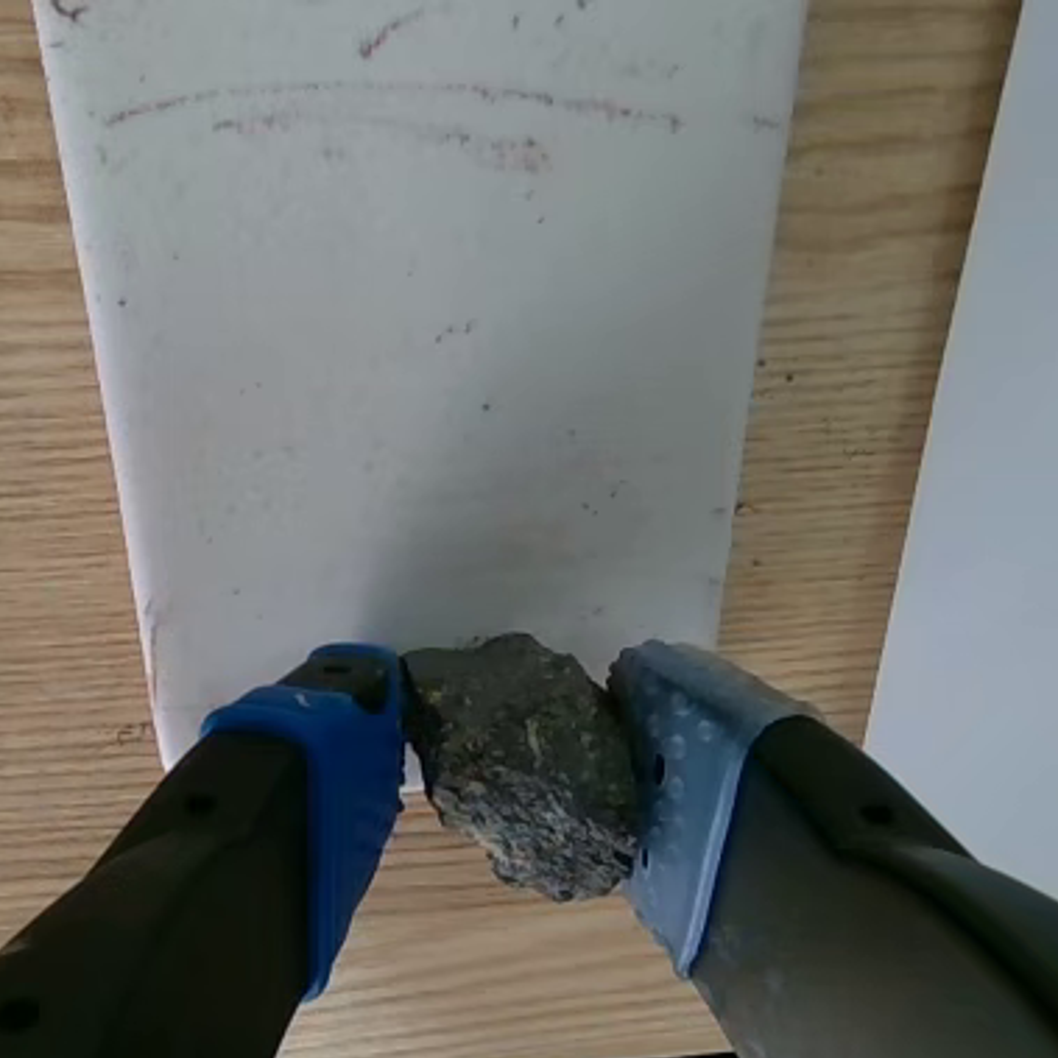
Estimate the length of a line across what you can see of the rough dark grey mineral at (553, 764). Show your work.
Actual size ≈ 2.3 cm
Endpoints: (429, 789), (626, 750)
Size in pixels = √((626 − 429)² + (789 − 750)²) = 201 px
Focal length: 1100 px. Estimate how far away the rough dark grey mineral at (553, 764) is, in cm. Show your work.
Distance from the camera = focal length × actual size ÷ size in pixels = 1100 × 2.3 ÷ 201 = 12.6 cm
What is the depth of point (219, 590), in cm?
11.0
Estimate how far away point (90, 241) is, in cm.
9.2
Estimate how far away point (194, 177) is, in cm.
8.9
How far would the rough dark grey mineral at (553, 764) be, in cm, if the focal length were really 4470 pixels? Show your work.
Distance from the camera = focal length × actual size ÷ size in pixels = 4470 × 2.3 ÷ 201 = 51.1 cm
